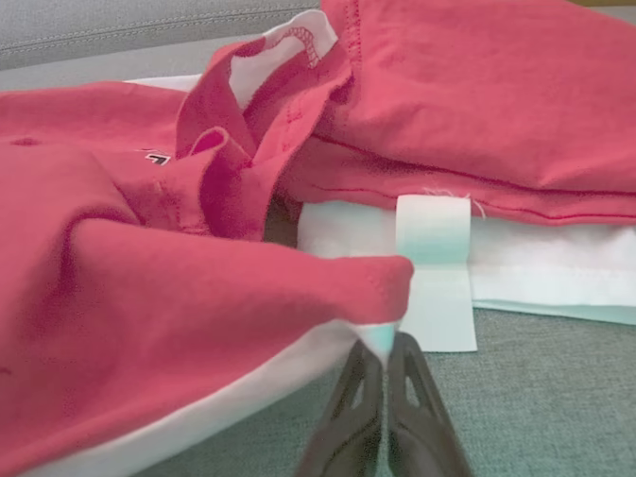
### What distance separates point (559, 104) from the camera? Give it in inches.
7.3

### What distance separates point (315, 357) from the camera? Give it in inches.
4.1

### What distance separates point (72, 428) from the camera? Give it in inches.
4.2

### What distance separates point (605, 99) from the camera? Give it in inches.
7.3

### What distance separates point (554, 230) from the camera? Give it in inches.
6.5

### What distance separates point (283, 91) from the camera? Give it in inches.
8.0

